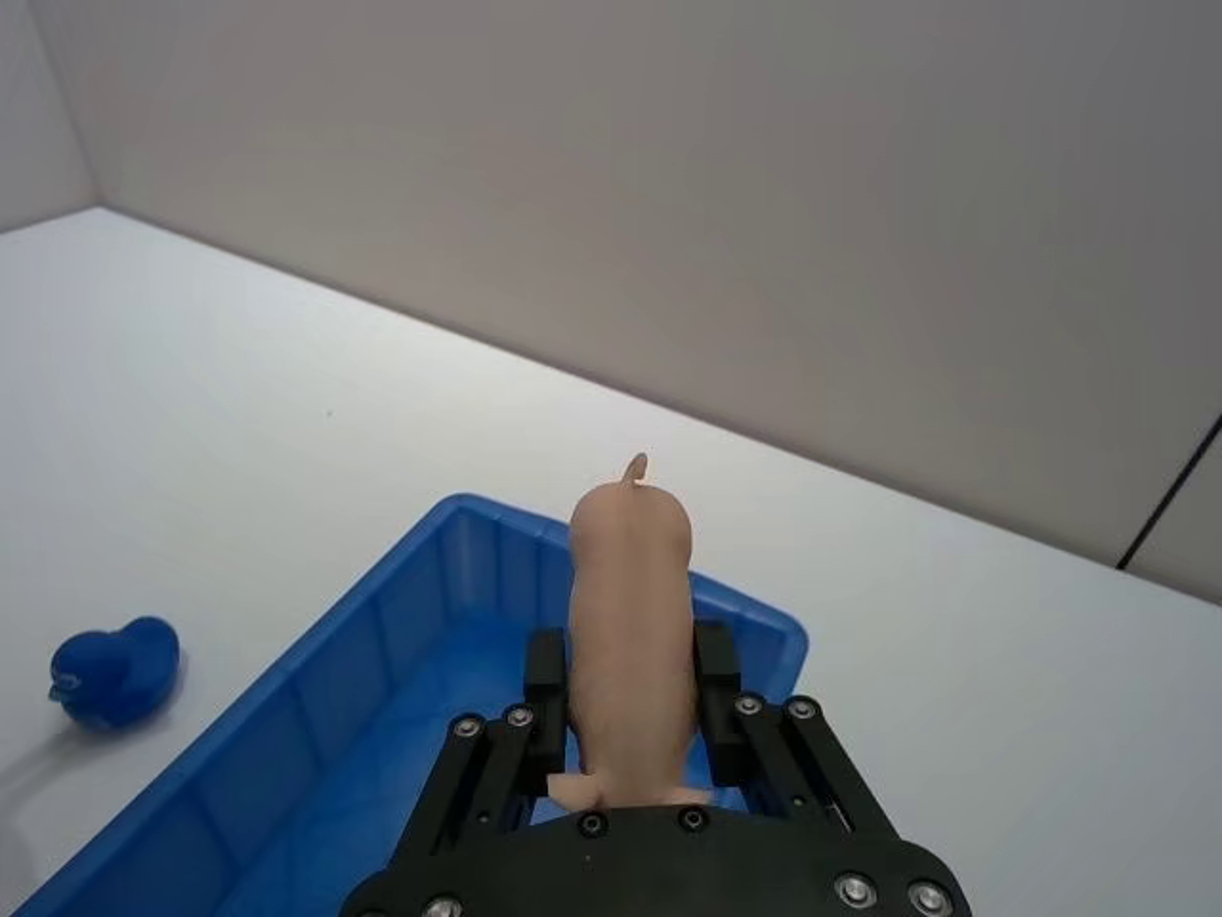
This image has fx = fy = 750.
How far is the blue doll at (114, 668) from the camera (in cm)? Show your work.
True span ≈ 4.4 cm
Edges: (104, 630), (129, 726)
Span in the image = sqrt((129 - 104)^2 + (726 - 630)^2) = 99 px
Depth = focal length * true span / span in the image = 750 * 4.4 / 99 = 33.3 cm
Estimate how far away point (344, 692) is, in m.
0.309
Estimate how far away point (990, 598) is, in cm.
42.1
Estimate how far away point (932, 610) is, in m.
0.412
